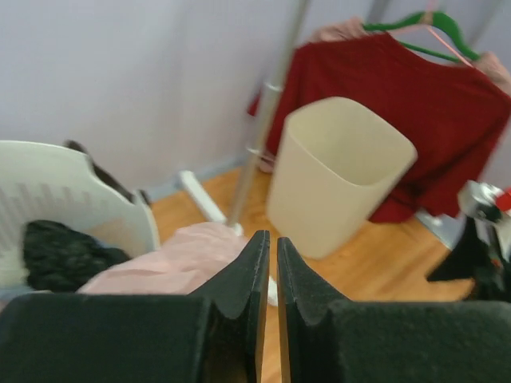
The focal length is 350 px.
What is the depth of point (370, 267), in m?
0.77
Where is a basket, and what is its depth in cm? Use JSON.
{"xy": [4, 183], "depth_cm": 43.1}
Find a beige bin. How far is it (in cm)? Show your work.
Position in the image: (347, 155)
Edges: (276, 227), (374, 113)
Span in the image = sqrt((374 - 276)^2 + (227 - 113)^2) = 150 px
Actual span: about 31.0 cm
Depth = focal length * actual span / span in the image = 350 * 31.0 / 150 = 72.3 cm
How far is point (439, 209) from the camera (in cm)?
76.3
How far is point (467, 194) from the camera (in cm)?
38.4
